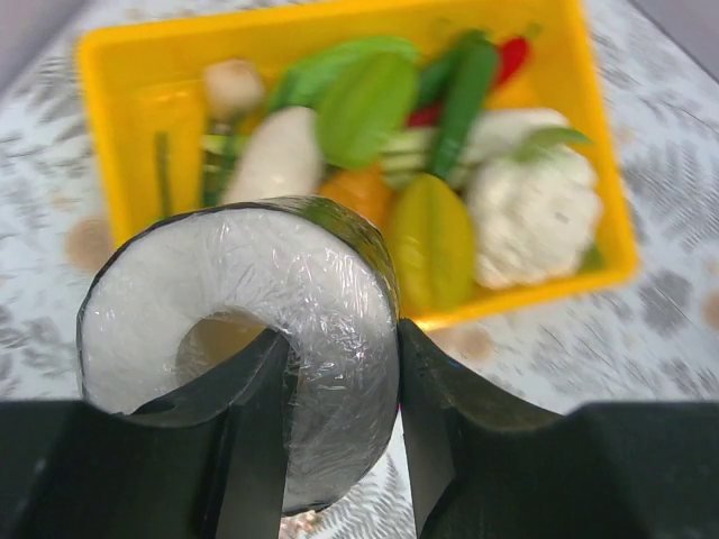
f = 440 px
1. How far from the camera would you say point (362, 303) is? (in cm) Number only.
12.1
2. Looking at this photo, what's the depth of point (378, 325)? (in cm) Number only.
12.1
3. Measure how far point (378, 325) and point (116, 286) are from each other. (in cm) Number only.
7.4
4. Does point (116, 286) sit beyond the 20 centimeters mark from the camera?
Nope
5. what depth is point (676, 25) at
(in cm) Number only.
42.0
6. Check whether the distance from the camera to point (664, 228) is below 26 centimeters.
Nope
